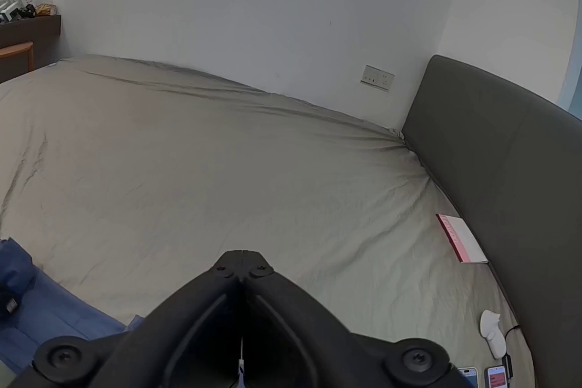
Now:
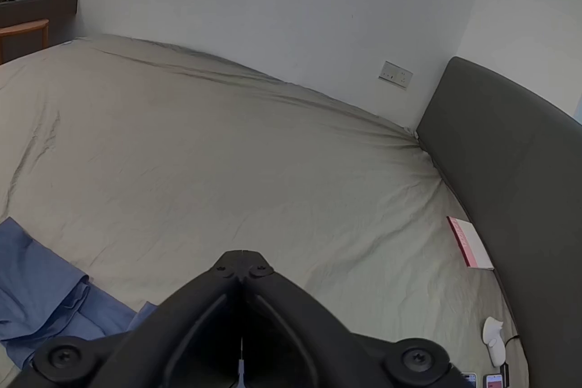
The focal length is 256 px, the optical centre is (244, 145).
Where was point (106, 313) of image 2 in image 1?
[97, 328]
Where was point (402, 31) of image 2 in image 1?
[381, 34]
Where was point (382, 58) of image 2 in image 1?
[362, 62]
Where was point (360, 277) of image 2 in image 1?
[348, 280]
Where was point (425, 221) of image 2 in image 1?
[413, 220]
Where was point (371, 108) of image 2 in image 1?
[355, 112]
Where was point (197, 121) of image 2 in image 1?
[181, 137]
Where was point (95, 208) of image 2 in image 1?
[84, 227]
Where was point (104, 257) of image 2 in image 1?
[94, 274]
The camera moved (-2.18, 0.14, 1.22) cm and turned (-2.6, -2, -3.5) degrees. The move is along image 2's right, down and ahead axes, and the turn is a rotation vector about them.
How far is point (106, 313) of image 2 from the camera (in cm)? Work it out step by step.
Same point in image 1: (97, 328)
Lens distortion: too large to triangulate
Depth ≈ 26.1 cm
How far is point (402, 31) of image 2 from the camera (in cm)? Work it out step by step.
Same point in image 1: (381, 34)
Lens distortion: too large to triangulate
Depth ≈ 103.5 cm
